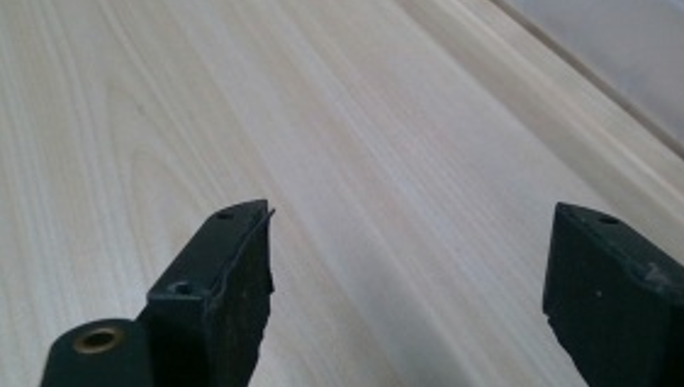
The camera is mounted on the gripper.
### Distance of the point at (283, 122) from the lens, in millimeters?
196mm

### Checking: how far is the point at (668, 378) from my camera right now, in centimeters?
6.9cm

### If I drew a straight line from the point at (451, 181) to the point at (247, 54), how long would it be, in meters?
0.102m

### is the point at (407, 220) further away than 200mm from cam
No

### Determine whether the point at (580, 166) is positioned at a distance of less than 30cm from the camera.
Yes

